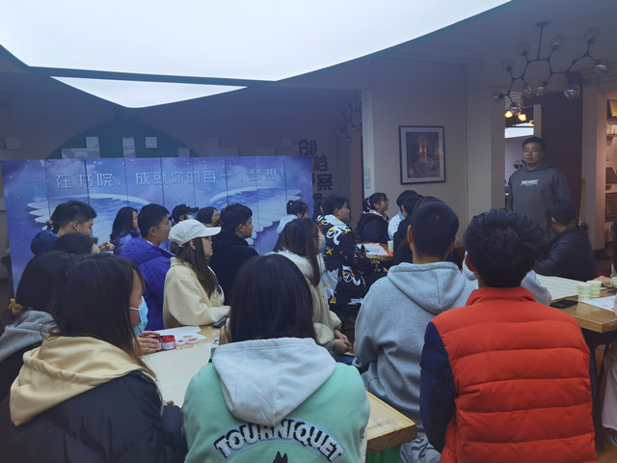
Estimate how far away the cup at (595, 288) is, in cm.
252.0
